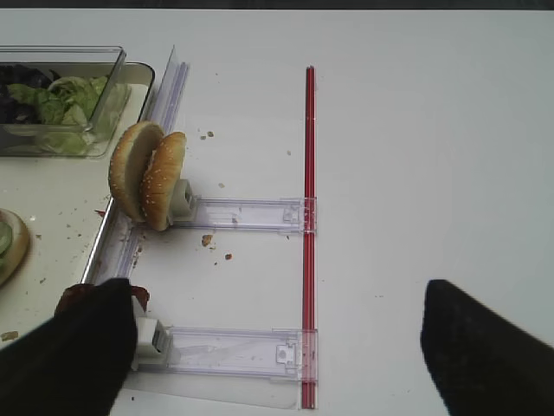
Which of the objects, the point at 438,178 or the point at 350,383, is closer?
the point at 350,383

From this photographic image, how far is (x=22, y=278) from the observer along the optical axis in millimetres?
373

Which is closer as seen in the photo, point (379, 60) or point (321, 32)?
point (379, 60)

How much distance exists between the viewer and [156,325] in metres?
0.306

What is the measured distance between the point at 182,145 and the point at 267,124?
154 millimetres

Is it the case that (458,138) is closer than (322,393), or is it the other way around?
(322,393)

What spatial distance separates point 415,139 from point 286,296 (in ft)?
0.768

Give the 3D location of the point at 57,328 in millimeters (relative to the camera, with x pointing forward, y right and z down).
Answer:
(89, -46, 28)

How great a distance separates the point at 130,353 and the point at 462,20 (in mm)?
644

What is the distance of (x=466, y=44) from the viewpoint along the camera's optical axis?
0.571 meters

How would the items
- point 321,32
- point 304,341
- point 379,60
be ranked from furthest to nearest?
point 321,32, point 379,60, point 304,341

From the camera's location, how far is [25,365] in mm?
75

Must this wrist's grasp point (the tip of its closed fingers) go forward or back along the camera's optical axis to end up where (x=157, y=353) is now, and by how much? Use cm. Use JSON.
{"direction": "forward", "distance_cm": 19.2}

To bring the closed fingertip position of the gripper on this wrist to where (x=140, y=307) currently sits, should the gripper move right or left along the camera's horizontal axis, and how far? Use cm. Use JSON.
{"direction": "left", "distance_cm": 10.2}

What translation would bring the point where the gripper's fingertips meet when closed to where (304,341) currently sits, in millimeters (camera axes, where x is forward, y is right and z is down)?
(218, 20, 83)

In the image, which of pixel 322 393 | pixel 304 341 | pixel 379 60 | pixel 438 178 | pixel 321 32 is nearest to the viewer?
pixel 322 393

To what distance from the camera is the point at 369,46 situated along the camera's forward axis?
573 mm

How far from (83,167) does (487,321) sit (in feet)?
1.448

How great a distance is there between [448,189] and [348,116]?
141mm

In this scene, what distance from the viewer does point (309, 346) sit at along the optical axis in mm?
335

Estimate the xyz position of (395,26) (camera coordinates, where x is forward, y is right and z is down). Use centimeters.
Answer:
(60.1, 16.3, -23.8)

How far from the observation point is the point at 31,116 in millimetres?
456

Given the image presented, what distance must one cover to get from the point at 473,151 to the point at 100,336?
1.452 ft

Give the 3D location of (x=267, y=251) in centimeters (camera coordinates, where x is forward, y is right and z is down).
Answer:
(38.7, -1.1, 5.2)

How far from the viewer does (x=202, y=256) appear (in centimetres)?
38.5

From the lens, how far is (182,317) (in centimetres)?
35.1

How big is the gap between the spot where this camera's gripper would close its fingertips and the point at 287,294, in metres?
0.248
